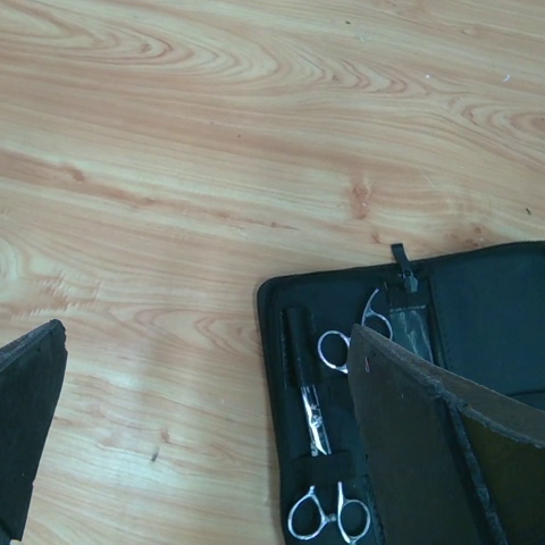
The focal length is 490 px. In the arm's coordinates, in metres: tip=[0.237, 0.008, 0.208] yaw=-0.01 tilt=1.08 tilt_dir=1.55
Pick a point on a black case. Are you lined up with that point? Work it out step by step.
Black case: at (476, 301)
Where the gripper would land if lowered straight down: (201, 356)
Gap right in the image ≈ 0.189 m
Gap up in the image ≈ 0.037 m
Image right, in the arm's axes = (cos(yaw), sin(yaw)) = (cos(-0.01), sin(-0.01)) = (1.000, -0.010)
Image up, in the arm's axes = (-sin(yaw), cos(yaw)) = (0.010, 1.000)
Move = gap right × image right + gap up × image up = 0.189 × (1.000, -0.010) + 0.037 × (0.010, 1.000) = (0.189, 0.035) m
Target = tip + move = (0.237, 0.008) + (0.189, 0.035) = (0.426, 0.043) m
Distance to move = √(0.189² + 0.035²) = 0.192 m
Lined up (within 0.02 m)? 0.192 ≥ 0.02, so no
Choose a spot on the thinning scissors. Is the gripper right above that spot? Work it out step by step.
Thinning scissors: at (309, 394)
Where the gripper would land if lowered straight down: (201, 356)
Gap right in the image ≈ 0.073 m
Gap up in the image ≈ -0.025 m
Image right, in the arm's axes = (cos(yaw), sin(yaw)) = (cos(-0.01), sin(-0.01)) = (1.000, -0.010)
Image up, in the arm's axes = (-sin(yaw), cos(yaw)) = (0.010, 1.000)
Move = gap right × image right + gap up × image up = 0.073 × (1.000, -0.010) + (-0.025) × (0.010, 1.000) = (0.073, -0.026) m
Target = tip + move = (0.237, 0.008) + (0.073, -0.026) = (0.310, -0.018) m
Distance to move = √(0.073² + (-0.026)²) = 0.077 m
Lined up (within 0.02 m)? 0.077 ≥ 0.02, so no
